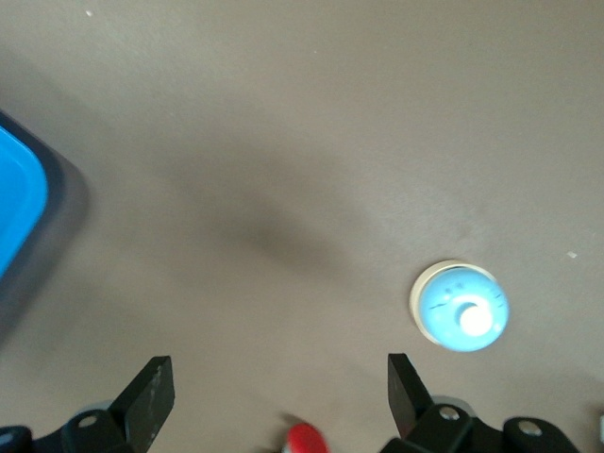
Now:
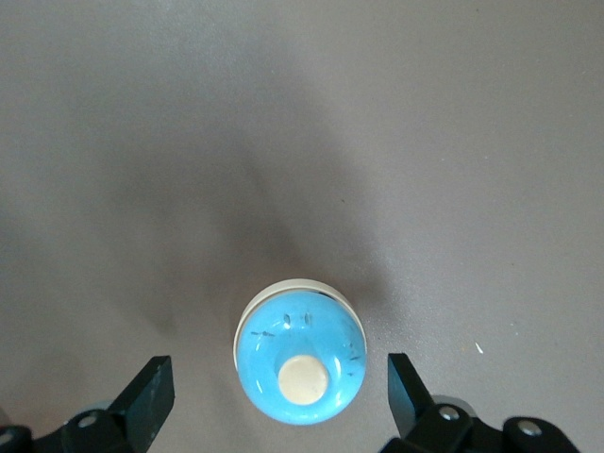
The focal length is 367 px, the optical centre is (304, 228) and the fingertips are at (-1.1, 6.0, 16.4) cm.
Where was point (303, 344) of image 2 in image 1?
[465, 300]
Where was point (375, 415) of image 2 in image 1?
[521, 326]
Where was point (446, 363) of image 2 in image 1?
[555, 272]
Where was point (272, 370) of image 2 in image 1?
[454, 323]
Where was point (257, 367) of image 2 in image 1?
[443, 326]
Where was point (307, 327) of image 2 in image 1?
[462, 290]
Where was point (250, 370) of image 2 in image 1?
[439, 329]
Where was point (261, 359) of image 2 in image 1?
[444, 320]
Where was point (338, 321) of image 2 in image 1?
[477, 279]
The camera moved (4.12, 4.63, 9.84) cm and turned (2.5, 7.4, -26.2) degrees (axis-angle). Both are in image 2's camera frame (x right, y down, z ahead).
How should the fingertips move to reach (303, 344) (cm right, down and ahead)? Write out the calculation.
Same point in image 1: (465, 300)
Lens distortion: small
Without the rotation = (465, 300) rotated by (-2.5, -7.4, 26.2) degrees = (365, 365)
Disparity in x = 365 − 303 = 62 px
Pixels from centre = 365 − 304 = 61 px
Depth = (focal length × move right − pixels from centre × move ahead) ÷ disparity = (367 × 4.12 − 61 × 9.84) ÷ 62 = (1512.04 − 600.24) ÷ 62 = 911.8 ÷ 62 = 14.7 cm
Right of the camera = (x − centre x) × depth ÷ focal length = (303 − 304) × 14.7 ÷ 367 = 0.0 cm
Down from the camera = (y − centre y) × depth ÷ focal length = (344 − 228) × 14.7 ÷ 367 = 4.6 cm
Offset = (right, down, depth) − fingertips = (0.0, 4.6, 14.7) − (-1.1, 6.0, 16.4) = (1.1, -1.4, -1.7) cm
Between the fingers? maybe
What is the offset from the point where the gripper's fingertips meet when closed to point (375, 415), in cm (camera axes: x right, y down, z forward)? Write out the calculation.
Same point in image 1: (521, 326)
Lens distortion: small, but there's too little parallax to triangulate reliably
Estimated depth ≈ 18.6 cm
Right of the camera = (x − centre x) × depth ÷ focal length = (375 − 304) × 18.6 ÷ 367 = 3.6 cm
Down from the camera = (y − centre y) × depth ÷ focal length = (415 − 228) × 18.6 ÷ 367 = 9.5 cm
Offset = (right, down, depth) − fingertips = (3.6, 9.5, 18.6) − (-1.1, 6.0, 16.4) = (4.7, 3.5, 2.2) cm
Between the fingers? no
